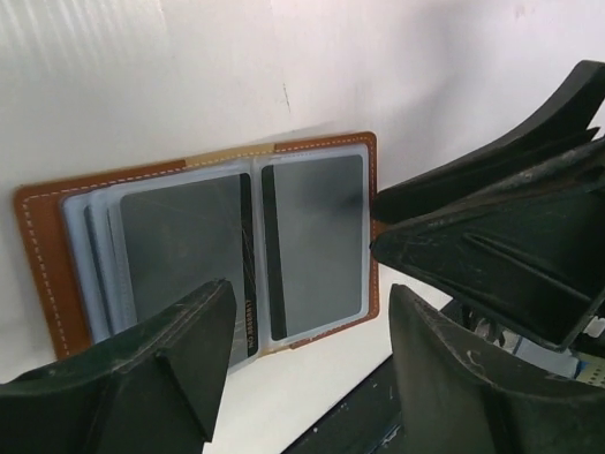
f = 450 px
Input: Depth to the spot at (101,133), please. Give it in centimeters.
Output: Depth: 15.5 cm.
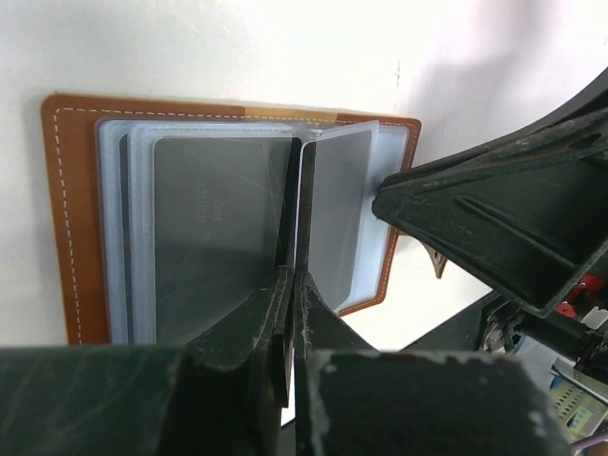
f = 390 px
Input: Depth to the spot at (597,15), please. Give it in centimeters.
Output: Depth: 26.0 cm.
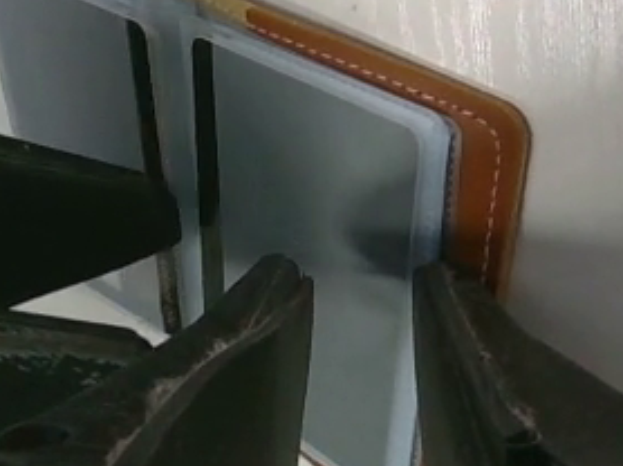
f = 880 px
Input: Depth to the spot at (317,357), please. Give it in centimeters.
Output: Depth: 18.4 cm.
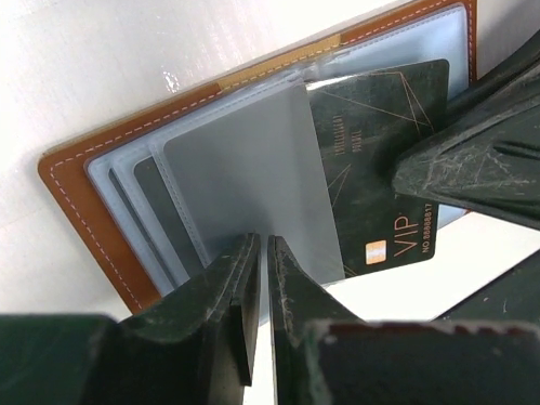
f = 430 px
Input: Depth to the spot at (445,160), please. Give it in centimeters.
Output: Depth: 13.8 cm.
